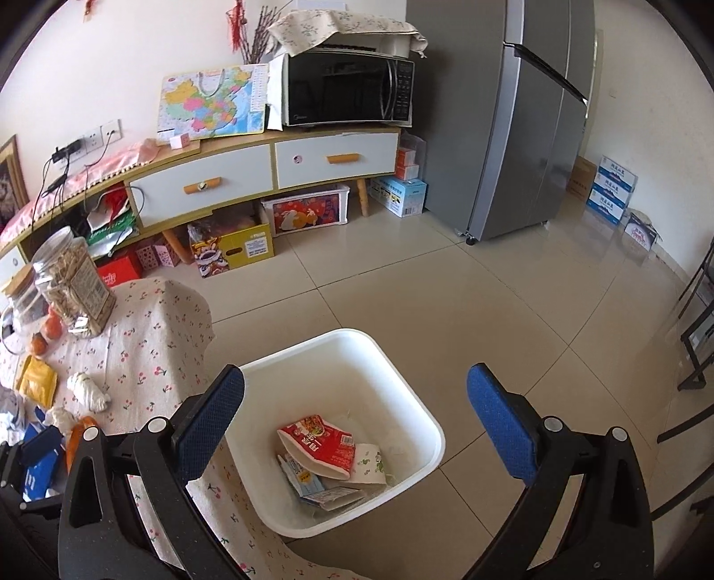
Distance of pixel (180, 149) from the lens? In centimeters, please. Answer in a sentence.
From where the picture was taken, pixel (180, 149) is about 66 centimeters away.
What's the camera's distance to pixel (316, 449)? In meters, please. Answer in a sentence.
The camera sees pixel (316, 449) at a depth of 0.43 meters.
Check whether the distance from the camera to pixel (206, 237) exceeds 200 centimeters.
no
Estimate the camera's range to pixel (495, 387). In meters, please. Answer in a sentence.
The estimated depth of pixel (495, 387) from the camera is 0.08 meters.
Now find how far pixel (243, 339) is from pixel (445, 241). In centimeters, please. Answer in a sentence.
The Euclidean distance from pixel (445, 241) to pixel (243, 339) measures 84 centimeters.
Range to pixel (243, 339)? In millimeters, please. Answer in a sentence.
Looking through the camera, pixel (243, 339) is about 677 millimeters away.
